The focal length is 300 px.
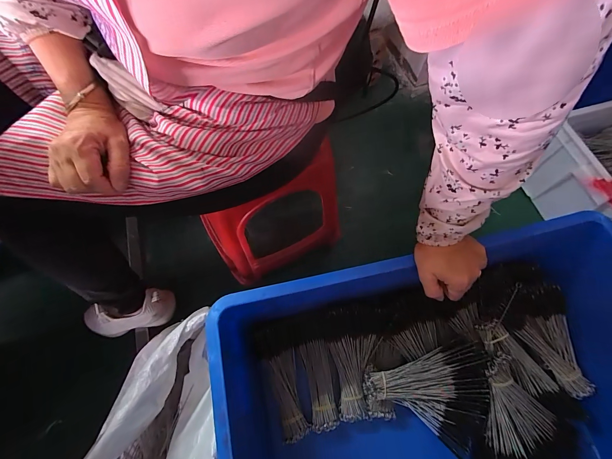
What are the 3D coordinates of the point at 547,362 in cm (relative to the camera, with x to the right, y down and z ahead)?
(41.6, 22.9, 51.0)

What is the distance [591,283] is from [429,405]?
1.057 ft

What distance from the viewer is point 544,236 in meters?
0.512

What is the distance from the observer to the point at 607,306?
0.444 meters

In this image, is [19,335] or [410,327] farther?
[19,335]

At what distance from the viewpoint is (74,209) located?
0.563 meters

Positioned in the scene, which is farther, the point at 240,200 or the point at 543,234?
the point at 240,200

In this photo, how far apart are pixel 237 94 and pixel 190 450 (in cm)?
44.6

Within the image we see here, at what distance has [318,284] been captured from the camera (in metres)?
0.416

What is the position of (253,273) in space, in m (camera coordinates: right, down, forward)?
(-0.144, 0.120, 0.811)

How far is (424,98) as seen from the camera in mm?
1106

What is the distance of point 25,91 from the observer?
438 mm

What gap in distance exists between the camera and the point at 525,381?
1.682 ft

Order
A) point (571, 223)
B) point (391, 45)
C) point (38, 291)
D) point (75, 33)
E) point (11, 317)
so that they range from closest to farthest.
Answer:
point (75, 33) < point (571, 223) < point (11, 317) < point (38, 291) < point (391, 45)

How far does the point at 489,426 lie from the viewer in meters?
0.490

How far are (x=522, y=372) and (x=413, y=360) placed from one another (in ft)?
0.619

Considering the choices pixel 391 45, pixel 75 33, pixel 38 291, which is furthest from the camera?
pixel 391 45

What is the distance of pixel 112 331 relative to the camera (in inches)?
26.87

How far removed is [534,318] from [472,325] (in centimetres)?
10.1

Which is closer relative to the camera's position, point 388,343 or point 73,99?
point 73,99

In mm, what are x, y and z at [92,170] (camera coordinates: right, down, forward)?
(-231, -63, 320)

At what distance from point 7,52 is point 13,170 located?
173mm

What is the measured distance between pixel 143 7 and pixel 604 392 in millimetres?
750
